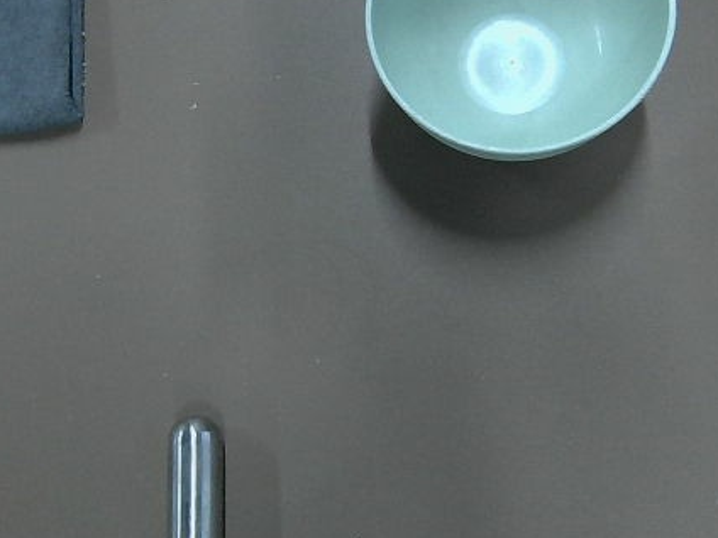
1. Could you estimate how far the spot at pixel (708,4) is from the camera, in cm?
Somewhere near 38.4 cm.
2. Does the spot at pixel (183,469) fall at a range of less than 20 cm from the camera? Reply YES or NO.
NO
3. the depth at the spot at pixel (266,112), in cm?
Approximately 40.7 cm.
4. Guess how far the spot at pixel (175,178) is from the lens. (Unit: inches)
Around 16.0 in.
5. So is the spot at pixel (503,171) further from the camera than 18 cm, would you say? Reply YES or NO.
YES
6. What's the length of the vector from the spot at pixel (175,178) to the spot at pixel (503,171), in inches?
Somewhere around 6.6 in.
